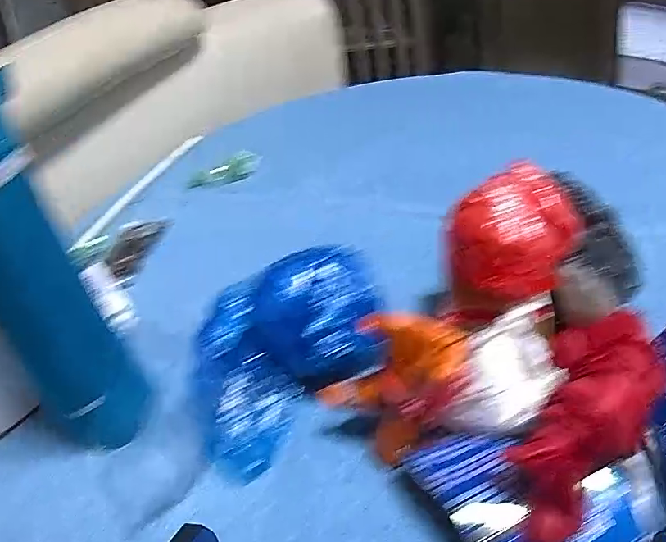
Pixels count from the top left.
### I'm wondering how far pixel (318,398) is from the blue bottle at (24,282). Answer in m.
Around 0.184 metres

